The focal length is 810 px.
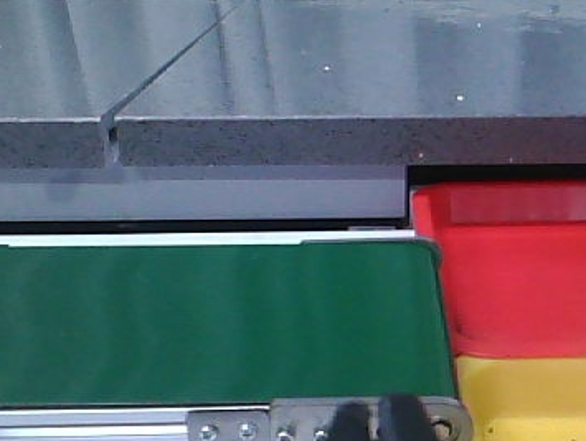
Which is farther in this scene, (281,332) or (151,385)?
(281,332)

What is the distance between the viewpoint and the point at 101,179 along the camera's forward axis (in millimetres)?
655

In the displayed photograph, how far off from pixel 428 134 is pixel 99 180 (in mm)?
259

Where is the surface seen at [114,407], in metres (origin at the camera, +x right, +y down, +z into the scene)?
(-0.071, 0.075, 0.335)

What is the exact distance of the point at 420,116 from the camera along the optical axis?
23.56 inches

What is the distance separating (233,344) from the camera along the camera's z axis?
371 mm

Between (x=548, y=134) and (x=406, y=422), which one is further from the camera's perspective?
(x=548, y=134)

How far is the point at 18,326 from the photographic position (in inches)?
15.68

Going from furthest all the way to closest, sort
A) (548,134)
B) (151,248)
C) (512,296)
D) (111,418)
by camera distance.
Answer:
(548,134), (512,296), (151,248), (111,418)

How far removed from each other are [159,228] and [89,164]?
76mm

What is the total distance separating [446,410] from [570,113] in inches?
13.52

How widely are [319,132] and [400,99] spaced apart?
3.15 inches

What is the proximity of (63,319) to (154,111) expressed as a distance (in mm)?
270

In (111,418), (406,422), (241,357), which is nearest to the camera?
(406,422)

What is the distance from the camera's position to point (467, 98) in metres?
0.642

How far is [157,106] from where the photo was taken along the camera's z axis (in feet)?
2.129

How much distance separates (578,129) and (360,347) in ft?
1.029

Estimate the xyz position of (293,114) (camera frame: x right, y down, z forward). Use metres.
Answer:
(0.000, -0.079, 0.617)

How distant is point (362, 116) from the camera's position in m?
0.604

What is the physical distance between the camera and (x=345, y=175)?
635 mm

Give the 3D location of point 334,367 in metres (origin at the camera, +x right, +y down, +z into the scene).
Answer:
(0.018, 0.063, 0.349)

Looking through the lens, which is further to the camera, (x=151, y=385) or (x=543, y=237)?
(x=543, y=237)

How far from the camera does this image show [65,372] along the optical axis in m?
0.359
